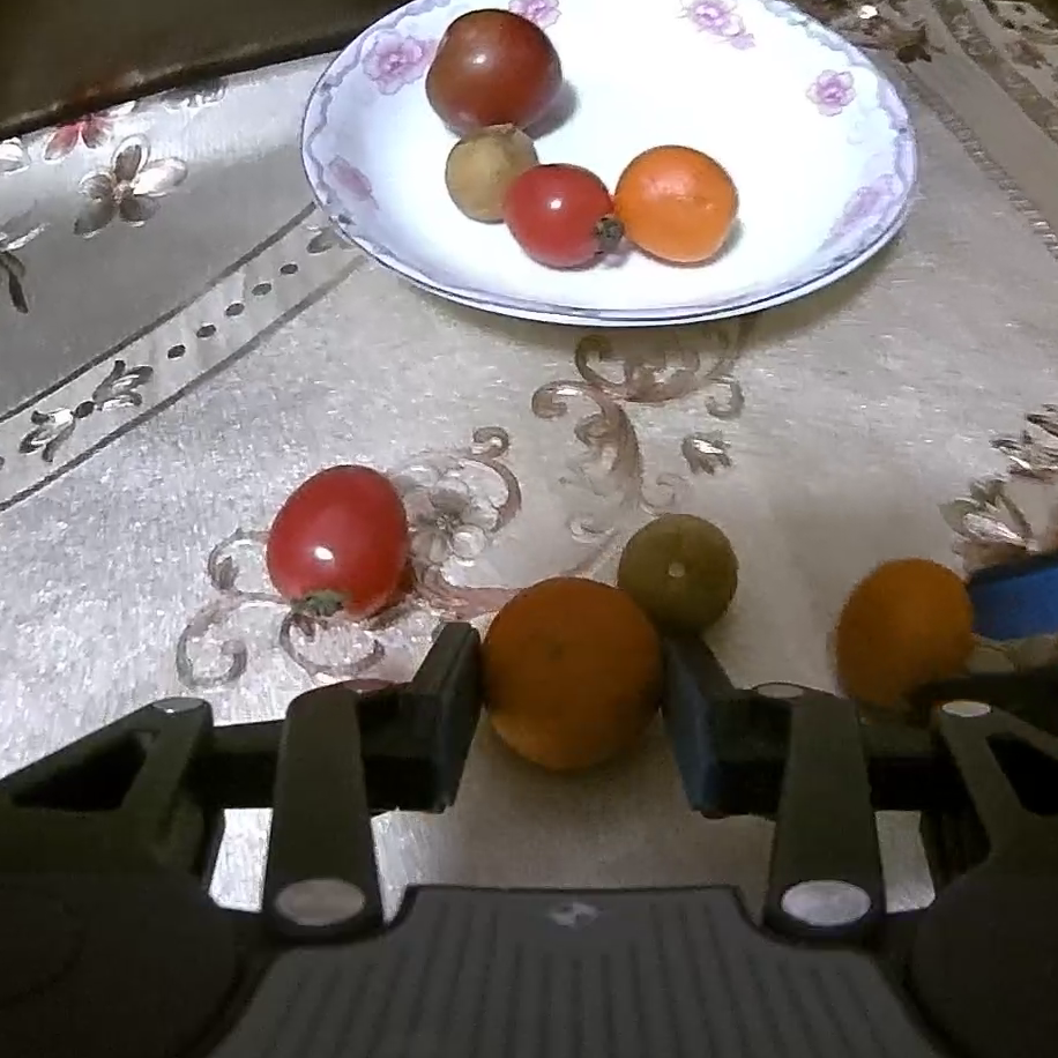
I'd like to know the width of the dark red tomato at (x=342, y=529).
1. 9 cm
2. 5 cm
3. 3 cm

3. 3 cm

So which is further, the white floral plate at (x=669, y=59) or the dark red tomato at (x=342, y=529)?
1. the white floral plate
2. the dark red tomato

1. the white floral plate

Distance of the orange fruit at (x=573, y=669) from the lens?
1. 14 cm
2. 29 cm

1. 14 cm

